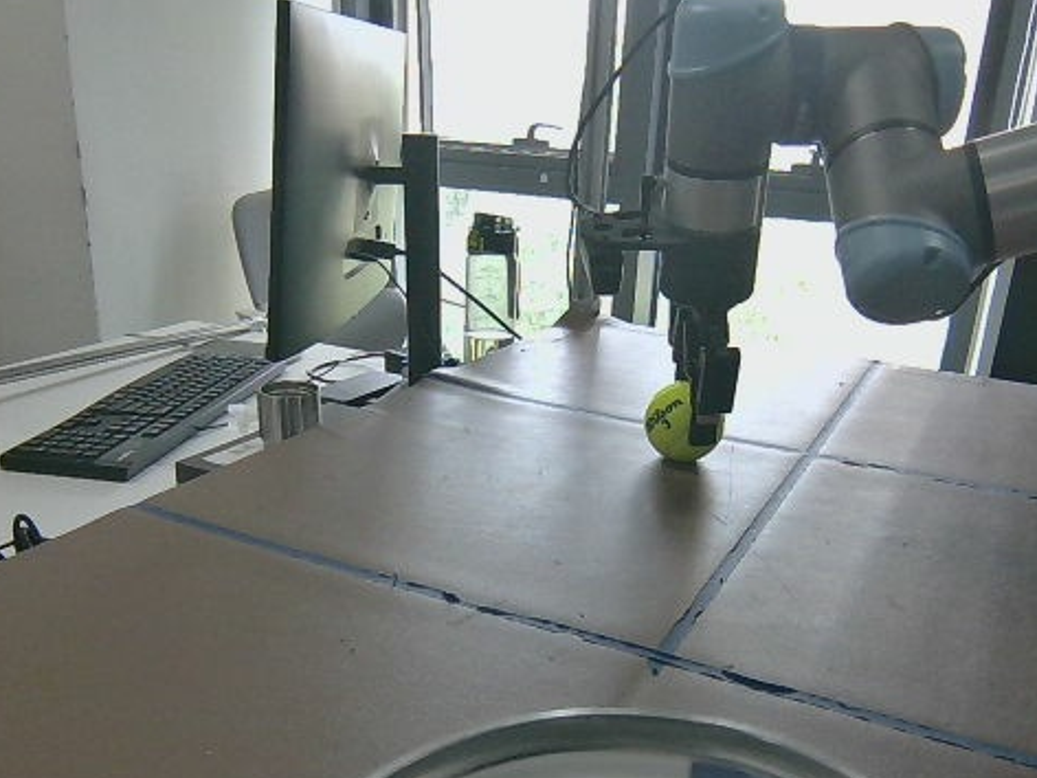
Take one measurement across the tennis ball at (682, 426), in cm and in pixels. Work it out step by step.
Actual size ≈ 6.4 cm
Endpoints: (653, 396), (706, 452)
Size in pixels = √((706 − 653)² + (452 − 396)²) = 77 px
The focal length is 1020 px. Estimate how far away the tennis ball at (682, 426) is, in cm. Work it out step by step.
Distance from the camera = focal length × actual size ÷ size in pixels = 1020 × 6.4 ÷ 77 = 84.8 cm
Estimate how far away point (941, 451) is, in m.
0.940
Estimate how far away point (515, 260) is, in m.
1.342
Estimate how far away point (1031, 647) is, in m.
0.606
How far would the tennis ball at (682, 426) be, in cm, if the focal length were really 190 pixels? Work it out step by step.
Distance from the camera = focal length × actual size ÷ size in pixels = 190 × 6.4 ÷ 77 = 15.8 cm
